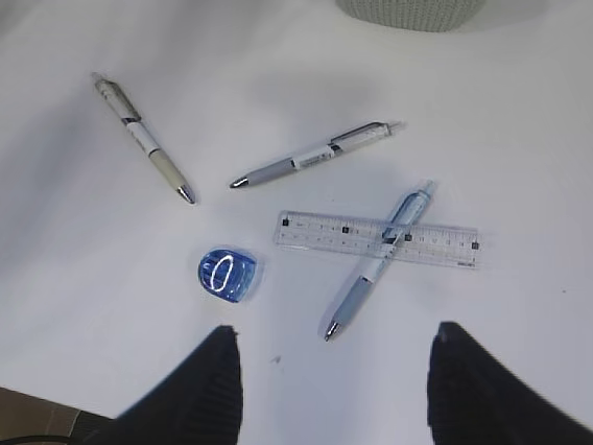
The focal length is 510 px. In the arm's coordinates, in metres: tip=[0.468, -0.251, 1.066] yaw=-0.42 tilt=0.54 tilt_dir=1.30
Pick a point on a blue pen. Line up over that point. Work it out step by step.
Blue pen: pixel (378, 262)
Where the gripper would land: (357, 302)
Error right in the image: about 0.016 m
Error up in the image: about 0.030 m
Image right, in the arm's axes = (cos(yaw), sin(yaw)) = (cos(-0.42), sin(-0.42)) = (0.913, -0.408)
Image up, in the arm's axes = (-sin(yaw), cos(yaw)) = (0.408, 0.913)
Move = error right * image right + error up * image up = 0.016 * (0.913, -0.408) + 0.030 * (0.408, 0.913) = (0.027, 0.021) m
Target = tip + move = (0.468, -0.251) + (0.027, 0.021) = (0.495, -0.230) m
Distance to move = sqrt(0.027^2 + 0.021^2) = 0.034 m
Lined up before moving (within 0.02 m)? 0.034 >= 0.02, so no
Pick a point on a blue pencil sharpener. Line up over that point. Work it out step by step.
Blue pencil sharpener: pixel (227, 274)
Where the gripper would land: (357, 302)
Error right in the image: about -0.099 m
Error up in the image: about 0.023 m
Image right, in the arm's axes = (cos(yaw), sin(yaw)) = (cos(-0.42), sin(-0.42)) = (0.913, -0.408)
Image up, in the arm's axes = (-sin(yaw), cos(yaw)) = (0.408, 0.913)
Move = error right * image right + error up * image up = -0.099 * (0.913, -0.408) + 0.023 * (0.408, 0.913) = (-0.081, 0.061) m
Target = tip + move = (0.468, -0.251) + (-0.081, 0.061) = (0.387, -0.190) m
Distance to move = sqrt((-0.081)^2 + 0.061^2) = 0.101 m
Lined up before moving (within 0.02 m)? 0.101 >= 0.02, so no
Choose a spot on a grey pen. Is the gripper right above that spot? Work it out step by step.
Grey pen: pixel (314, 156)
Where the gripper would land: (357, 302)
Error right in the image: about -0.032 m
Error up in the image: about 0.117 m
Image right, in the arm's axes = (cos(yaw), sin(yaw)) = (cos(-0.42), sin(-0.42)) = (0.913, -0.408)
Image up, in the arm's axes = (-sin(yaw), cos(yaw)) = (0.408, 0.913)
Move = error right * image right + error up * image up = -0.032 * (0.913, -0.408) + 0.117 * (0.408, 0.913) = (0.019, 0.120) m
Target = tip + move = (0.468, -0.251) + (0.019, 0.120) = (0.487, -0.131) m
Distance to move = sqrt(0.019^2 + 0.120^2) = 0.121 m
Lined up (within 0.02 m)? 0.121 >= 0.02, so no
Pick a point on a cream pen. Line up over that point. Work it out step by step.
Cream pen: pixel (141, 137)
Where the gripper would land: (357, 302)
Error right in the image: about -0.178 m
Error up in the image: about 0.138 m
Image right, in the arm's axes = (cos(yaw), sin(yaw)) = (cos(-0.42), sin(-0.42)) = (0.913, -0.408)
Image up, in the arm's axes = (-sin(yaw), cos(yaw)) = (0.408, 0.913)
Move = error right * image right + error up * image up = -0.178 * (0.913, -0.408) + 0.138 * (0.408, 0.913) = (-0.106, 0.199) m
Target = tip + move = (0.468, -0.251) + (-0.106, 0.199) = (0.362, -0.052) m
Distance to move = sqrt((-0.106)^2 + 0.199^2) = 0.225 m
Lined up before moving (within 0.02 m)? 0.225 >= 0.02, so no
